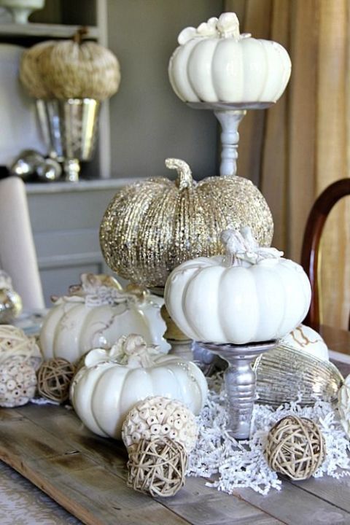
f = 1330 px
Operator: Edge to edge, how wide is the metal vase at [69, 130] (centimetres)?
Robot: 15
Operator: Estimate the actual length of the silver pedestal stand at [240, 382]. Answer in centimetres.
Robot: 11
Operator: How much length does the gold glitter pumpkin at [177, 222] have (centimetres)?
Robot: 21
Operator: Roughly how long would you say the woven rattan ball at [160, 422] is (centimetres)?
Robot: 8
Operator: Figure out the length of the metal vase at [69, 130]. Answer in centimetres.
Robot: 23
Operator: Give me the range from the camera to the white ceramic pumpkin at [238, 293]. Answer in centimetres.
Robot: 147
Operator: Which of the metal vase at [69, 130] or the silver pedestal stand at [240, 382] is the shorter distance from the camera?
Robot: silver pedestal stand
